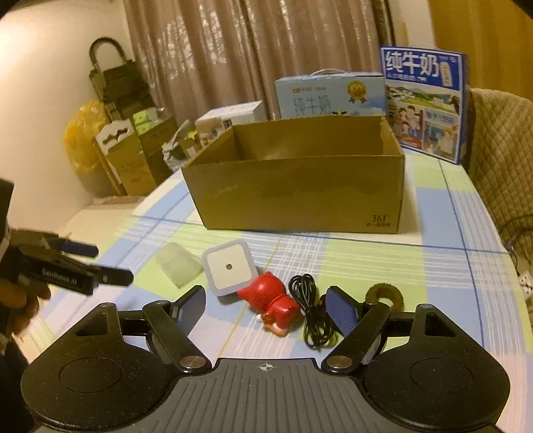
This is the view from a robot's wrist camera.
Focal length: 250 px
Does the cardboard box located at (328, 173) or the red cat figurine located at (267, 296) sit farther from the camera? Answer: cardboard box
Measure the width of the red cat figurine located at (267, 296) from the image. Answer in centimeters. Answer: 3.9
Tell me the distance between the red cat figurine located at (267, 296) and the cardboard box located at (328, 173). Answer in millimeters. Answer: 174
